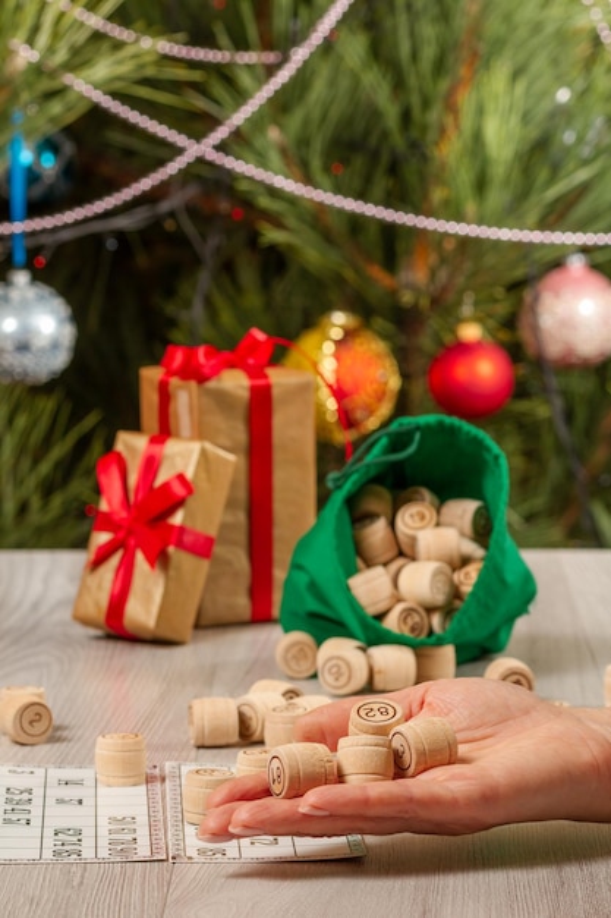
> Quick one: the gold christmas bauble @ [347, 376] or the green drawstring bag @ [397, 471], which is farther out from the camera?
That's the gold christmas bauble.
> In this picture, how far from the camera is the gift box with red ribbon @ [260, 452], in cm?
115.1 cm.
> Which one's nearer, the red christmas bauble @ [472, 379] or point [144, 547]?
Point [144, 547] is in front.
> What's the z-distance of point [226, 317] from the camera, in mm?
It's roughly 1673 mm from the lens.
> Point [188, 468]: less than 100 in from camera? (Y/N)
Y
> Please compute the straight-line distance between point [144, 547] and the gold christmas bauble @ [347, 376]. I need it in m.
They're about 0.440 m apart.
